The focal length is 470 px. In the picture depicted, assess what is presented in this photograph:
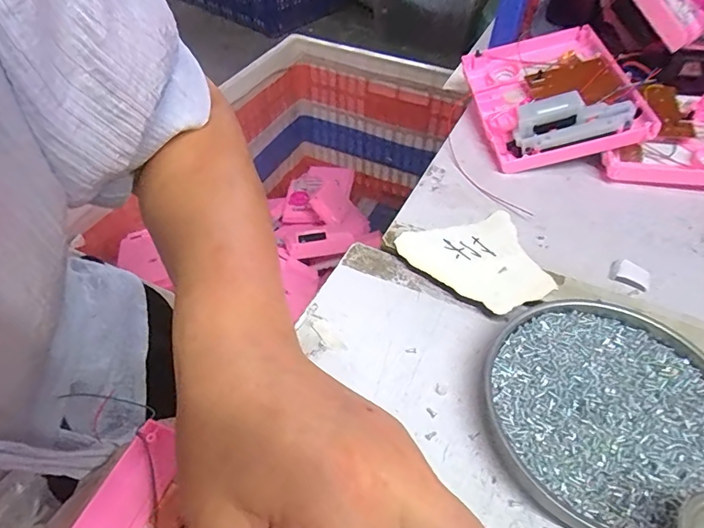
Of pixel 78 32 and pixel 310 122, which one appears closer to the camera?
pixel 78 32

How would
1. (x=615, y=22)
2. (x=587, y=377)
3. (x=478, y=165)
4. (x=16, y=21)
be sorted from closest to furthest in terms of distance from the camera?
(x=16, y=21), (x=587, y=377), (x=478, y=165), (x=615, y=22)

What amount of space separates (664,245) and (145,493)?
15.06 inches

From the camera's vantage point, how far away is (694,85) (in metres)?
0.455

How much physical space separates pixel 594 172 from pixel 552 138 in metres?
0.056

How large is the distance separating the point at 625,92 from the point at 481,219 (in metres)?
0.185

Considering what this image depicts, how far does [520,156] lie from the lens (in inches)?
16.39

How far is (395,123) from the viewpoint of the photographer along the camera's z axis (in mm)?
1230

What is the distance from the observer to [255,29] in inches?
86.74

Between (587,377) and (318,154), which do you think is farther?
(318,154)

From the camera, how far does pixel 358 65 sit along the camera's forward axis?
46.32 inches

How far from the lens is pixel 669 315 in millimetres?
320

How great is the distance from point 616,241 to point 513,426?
18.1cm

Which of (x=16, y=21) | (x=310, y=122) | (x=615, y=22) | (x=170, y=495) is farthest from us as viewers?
(x=310, y=122)

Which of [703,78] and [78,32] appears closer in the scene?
[78,32]

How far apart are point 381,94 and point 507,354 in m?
1.026

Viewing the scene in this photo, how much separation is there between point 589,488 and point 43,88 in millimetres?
322

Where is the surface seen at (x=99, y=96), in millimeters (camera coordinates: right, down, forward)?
(-123, -82, 230)

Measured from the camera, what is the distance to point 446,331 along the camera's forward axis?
1.040ft

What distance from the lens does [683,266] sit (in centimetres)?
34.8

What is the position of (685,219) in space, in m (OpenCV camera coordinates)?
(0.268, -0.036, 0.380)

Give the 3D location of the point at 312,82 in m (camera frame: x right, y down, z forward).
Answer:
(-0.106, -0.490, 1.267)

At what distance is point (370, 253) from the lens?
0.362 m
